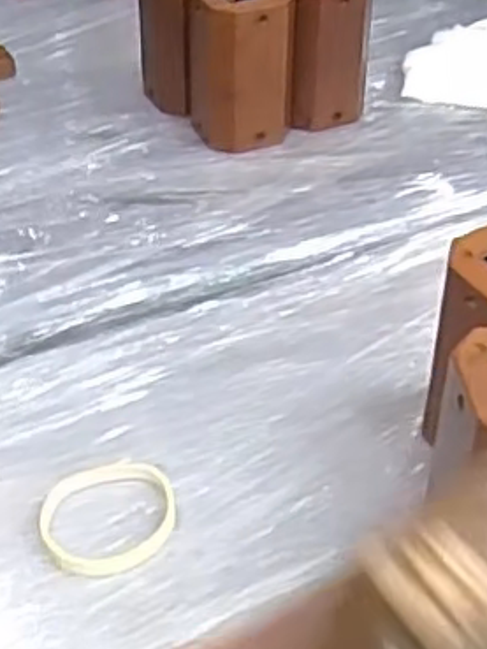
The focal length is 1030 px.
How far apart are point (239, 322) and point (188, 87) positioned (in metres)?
0.361

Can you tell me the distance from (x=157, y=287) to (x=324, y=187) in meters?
0.233

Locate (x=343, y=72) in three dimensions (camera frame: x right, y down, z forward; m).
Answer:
(0.110, -0.276, 1.110)

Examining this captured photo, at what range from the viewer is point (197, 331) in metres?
0.916

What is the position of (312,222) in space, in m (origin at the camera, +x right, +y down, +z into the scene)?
(0.069, -0.103, 1.035)

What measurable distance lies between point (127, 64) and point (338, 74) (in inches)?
12.88

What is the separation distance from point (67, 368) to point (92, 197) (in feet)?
0.806

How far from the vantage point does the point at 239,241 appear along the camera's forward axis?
99.8 cm

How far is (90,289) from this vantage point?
938 millimetres

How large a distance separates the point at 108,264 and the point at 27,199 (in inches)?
6.10

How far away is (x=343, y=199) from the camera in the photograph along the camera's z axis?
1060 millimetres

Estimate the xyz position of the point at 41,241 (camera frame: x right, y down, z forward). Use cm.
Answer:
(-19.7, -8.1, 100.0)

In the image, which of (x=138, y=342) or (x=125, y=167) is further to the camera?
(x=125, y=167)

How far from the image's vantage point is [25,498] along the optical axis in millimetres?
777

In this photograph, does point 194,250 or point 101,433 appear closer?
point 101,433

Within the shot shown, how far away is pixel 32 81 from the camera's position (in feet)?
4.208

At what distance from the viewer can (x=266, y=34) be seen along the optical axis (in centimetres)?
105.4

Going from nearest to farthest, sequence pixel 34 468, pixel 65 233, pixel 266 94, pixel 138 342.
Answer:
pixel 34 468, pixel 138 342, pixel 65 233, pixel 266 94

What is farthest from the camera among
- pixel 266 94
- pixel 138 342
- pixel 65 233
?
pixel 266 94

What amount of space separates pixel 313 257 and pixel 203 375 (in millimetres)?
192

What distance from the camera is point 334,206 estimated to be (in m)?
1.055

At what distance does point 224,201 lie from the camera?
1041mm
